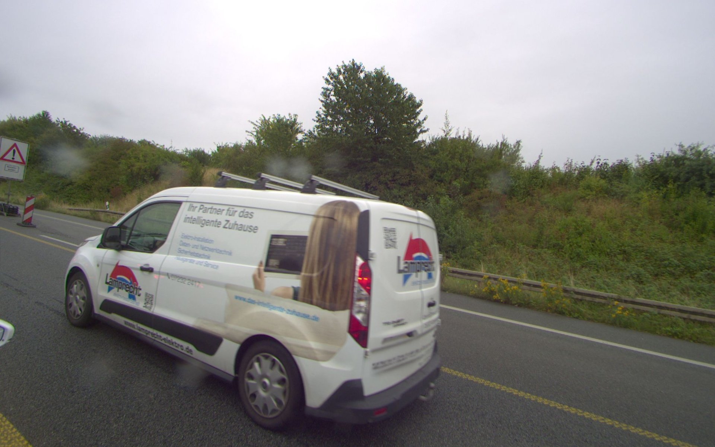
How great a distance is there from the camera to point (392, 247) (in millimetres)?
2380

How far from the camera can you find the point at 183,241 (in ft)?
11.2

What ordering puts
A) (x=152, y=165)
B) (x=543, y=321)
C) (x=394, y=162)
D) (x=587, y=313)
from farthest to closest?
(x=152, y=165) > (x=394, y=162) > (x=587, y=313) > (x=543, y=321)

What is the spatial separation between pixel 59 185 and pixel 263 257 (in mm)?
47526

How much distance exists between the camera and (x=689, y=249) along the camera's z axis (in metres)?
13.9

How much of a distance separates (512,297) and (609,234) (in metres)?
7.90

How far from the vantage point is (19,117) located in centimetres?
5618

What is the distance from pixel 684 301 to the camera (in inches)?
434

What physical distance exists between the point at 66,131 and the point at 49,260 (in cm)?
5108

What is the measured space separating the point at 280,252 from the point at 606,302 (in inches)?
422

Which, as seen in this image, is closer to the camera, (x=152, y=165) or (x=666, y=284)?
(x=666, y=284)

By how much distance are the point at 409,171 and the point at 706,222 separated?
43.5 ft

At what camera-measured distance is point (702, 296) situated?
11.6 meters

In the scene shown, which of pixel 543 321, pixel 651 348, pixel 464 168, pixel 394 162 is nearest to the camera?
pixel 651 348

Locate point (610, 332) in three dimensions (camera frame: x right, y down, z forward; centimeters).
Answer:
(580, 220, 848)

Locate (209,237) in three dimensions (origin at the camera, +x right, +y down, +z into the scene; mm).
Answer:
(-1315, 29, 3234)

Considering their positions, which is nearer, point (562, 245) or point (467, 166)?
point (562, 245)

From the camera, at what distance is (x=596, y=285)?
36.8 ft

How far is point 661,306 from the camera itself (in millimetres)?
9668

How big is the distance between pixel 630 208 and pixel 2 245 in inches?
905

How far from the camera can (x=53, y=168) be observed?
41.3 meters

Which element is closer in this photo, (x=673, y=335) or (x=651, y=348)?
(x=651, y=348)

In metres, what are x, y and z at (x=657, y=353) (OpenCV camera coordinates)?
(5.64, 2.18, 6.94)
